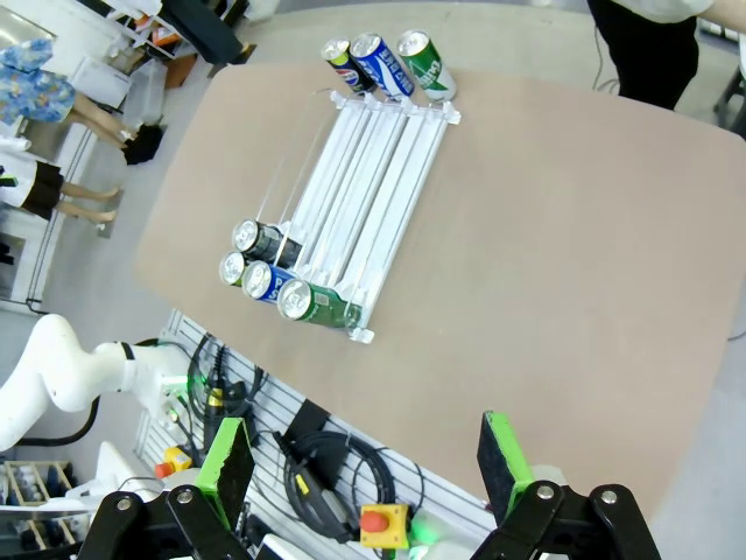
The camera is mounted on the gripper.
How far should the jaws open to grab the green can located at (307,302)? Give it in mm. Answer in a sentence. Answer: The green can located at (307,302) has a width of 48mm.
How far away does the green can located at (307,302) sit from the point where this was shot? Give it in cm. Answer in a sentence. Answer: Seen from the camera, the green can located at (307,302) lies at a depth of 51.0cm.
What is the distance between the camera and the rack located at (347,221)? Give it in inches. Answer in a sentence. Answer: Seen from the camera, the rack located at (347,221) lies at a depth of 26.3in.
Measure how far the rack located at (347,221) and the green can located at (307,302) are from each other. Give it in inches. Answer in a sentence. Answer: The distance from the rack located at (347,221) to the green can located at (307,302) is 8.1in.
